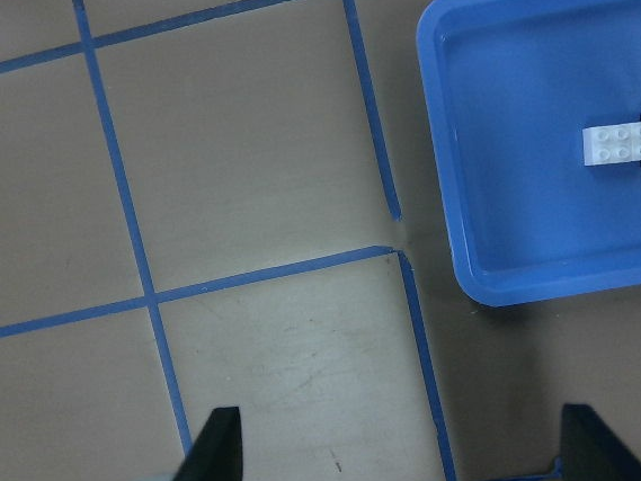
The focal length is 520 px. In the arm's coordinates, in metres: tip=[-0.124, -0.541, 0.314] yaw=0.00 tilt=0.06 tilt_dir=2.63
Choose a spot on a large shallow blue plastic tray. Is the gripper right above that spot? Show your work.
Large shallow blue plastic tray: at (534, 59)
Where the gripper would land: (395, 259)
Error right in the image ≈ 0.122 m
Error up in the image ≈ 0.177 m
Image right, in the arm's axes = (cos(yaw), sin(yaw)) = (cos(0.00), sin(0.00)) = (1.000, 0.000)
Image up, in the arm's axes = (-sin(yaw), cos(yaw)) = (0.000, 1.000)
Move = error right × image right + error up × image up = 0.122 × (1.000, 0.000) + 0.177 × (0.000, 1.000) = (0.122, 0.177) m
New position = tip + move = (-0.124, -0.541) + (0.122, 0.177) = (-0.002, -0.364) m
Length of the move = √(0.122² + 0.177²) = 0.215 m
Lined up (within 0.02 m)? 0.215 ≥ 0.02, so no
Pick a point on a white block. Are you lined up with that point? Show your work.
White block: at (632, 142)
Where the gripper would land: (395, 259)
Error right in the image ≈ 0.199 m
Error up in the image ≈ 0.103 m
Image right, in the arm's axes = (cos(yaw), sin(yaw)) = (cos(0.00), sin(0.00)) = (1.000, 0.000)
Image up, in the arm's axes = (-sin(yaw), cos(yaw)) = (0.000, 1.000)
Move = error right × image right + error up × image up = 0.199 × (1.000, 0.000) + 0.103 × (0.000, 1.000) = (0.199, 0.103) m
New position = tip + move = (-0.124, -0.541) + (0.199, 0.103) = (0.075, -0.438) m
Length of the move = √(0.199² + 0.103²) = 0.224 m
Lined up (within 0.02 m)? 0.224 ≥ 0.02, so no
